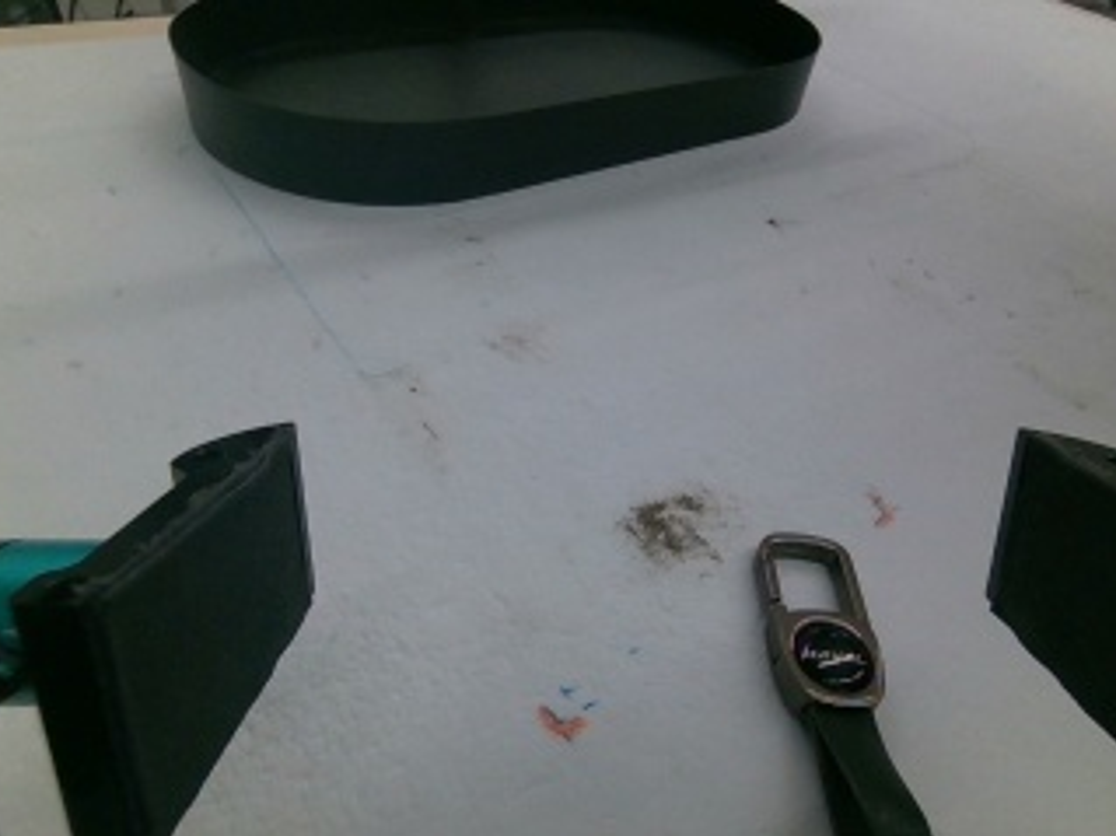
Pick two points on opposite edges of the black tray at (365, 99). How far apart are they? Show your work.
Real size ≈ 25.4 cm
Edge pixels: (187, 101), (799, 101)
Size in the image = 799 − 187 = 612 px
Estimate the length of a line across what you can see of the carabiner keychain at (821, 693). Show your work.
Real size ≈ 1.9 cm
Edge pixels: (788, 703), (882, 677)
Size in the image = √((882 − 788)² + (703 − 677)²) = 98 px
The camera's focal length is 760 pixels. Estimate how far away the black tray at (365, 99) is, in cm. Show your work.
Distance from the camera = focal length × real size ÷ size in the image = 760 × 25.4 ÷ 612 = 31.5 cm
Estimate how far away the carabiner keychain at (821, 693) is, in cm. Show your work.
Distance from the camera = focal length × real size ÷ size in the image = 760 × 1.9 ÷ 98 = 14.7 cm
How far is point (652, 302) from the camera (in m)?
0.243
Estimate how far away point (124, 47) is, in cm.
33.3
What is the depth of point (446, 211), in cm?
26.7
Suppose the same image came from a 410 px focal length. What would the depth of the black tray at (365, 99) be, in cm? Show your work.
Distance from the camera = focal length × real size ÷ size in the image = 410 × 25.4 ÷ 612 = 17.0 cm
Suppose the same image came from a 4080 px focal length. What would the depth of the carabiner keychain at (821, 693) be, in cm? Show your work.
Distance from the camera = focal length × real size ÷ size in the image = 4080 × 1.9 ÷ 98 = 79.1 cm
